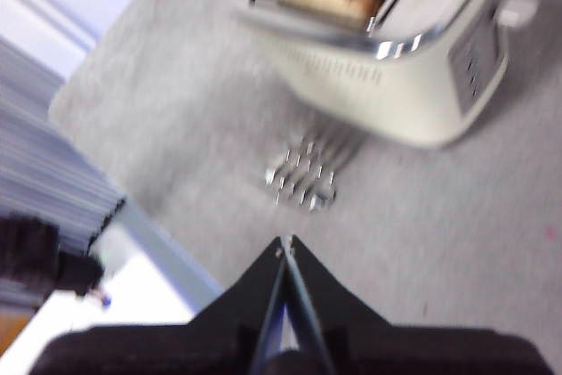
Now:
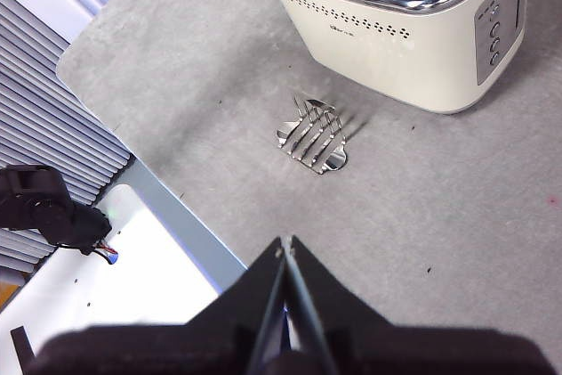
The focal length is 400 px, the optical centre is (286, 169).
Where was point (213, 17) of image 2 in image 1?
[199, 53]
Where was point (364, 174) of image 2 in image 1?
[354, 210]
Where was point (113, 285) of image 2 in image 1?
hidden
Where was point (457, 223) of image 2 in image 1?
[451, 259]
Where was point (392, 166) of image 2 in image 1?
[382, 200]
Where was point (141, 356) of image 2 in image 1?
on the gripper
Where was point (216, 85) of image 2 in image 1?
[204, 123]
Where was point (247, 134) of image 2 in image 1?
[236, 172]
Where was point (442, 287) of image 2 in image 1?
hidden
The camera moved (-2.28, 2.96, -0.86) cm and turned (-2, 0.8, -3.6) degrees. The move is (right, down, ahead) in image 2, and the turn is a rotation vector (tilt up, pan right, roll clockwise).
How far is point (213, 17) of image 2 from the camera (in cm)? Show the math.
Same point in image 1: (199, 53)
Lens distortion: small
Without the rotation = (199, 53) rotated by (2, -0.8, 3.6) degrees = (200, 32)
Shift in y = 32 − 17 = 15 px
Pixels from centre = 32 − 169 = -137 px
Depth = (focal length × move down − pixels from centre × move ahead) ÷ shift = (400 × 2.96 − (-137) × (-0.86)) ÷ 15 = (1184 − 117.82) ÷ 15 = 1066.18 ÷ 15 = 71.1 cm
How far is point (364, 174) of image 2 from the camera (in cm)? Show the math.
Same point in image 1: (354, 210)
Lens distortion: small
Without the rotation = (354, 210) rotated by (2, -0.8, 3.6) degrees = (346, 200)
Shift in y = 200 − 174 = 26 px
Pixels from centre = 200 − 169 = 31 px
Depth = (focal length × move down − pixels from centre × move ahead) ÷ shift = (400 × 2.96 − 31 × (-0.86)) ÷ 26 = (1184 − (-26.66)) ÷ 26 = 1210.66 ÷ 26 = 46.6 cm
